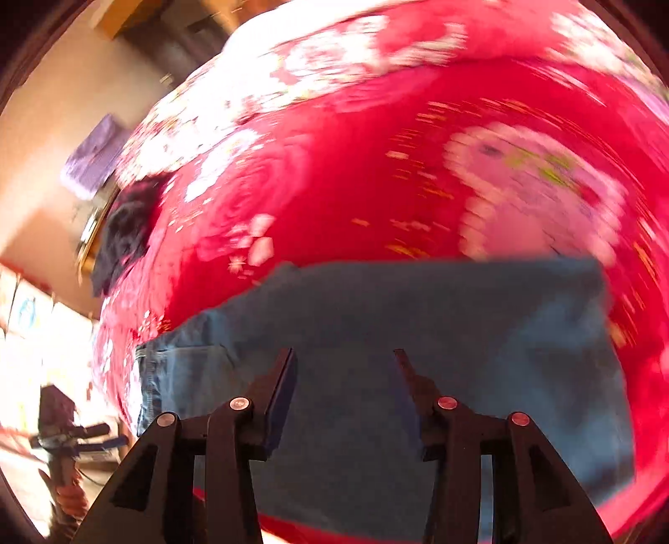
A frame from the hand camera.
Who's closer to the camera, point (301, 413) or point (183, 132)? point (301, 413)
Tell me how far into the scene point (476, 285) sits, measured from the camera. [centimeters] 17.6
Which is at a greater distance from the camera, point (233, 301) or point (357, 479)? point (233, 301)
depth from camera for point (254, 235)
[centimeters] 32.5
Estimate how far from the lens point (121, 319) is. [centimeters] 47.4
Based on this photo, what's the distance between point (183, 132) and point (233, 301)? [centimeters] 61.5
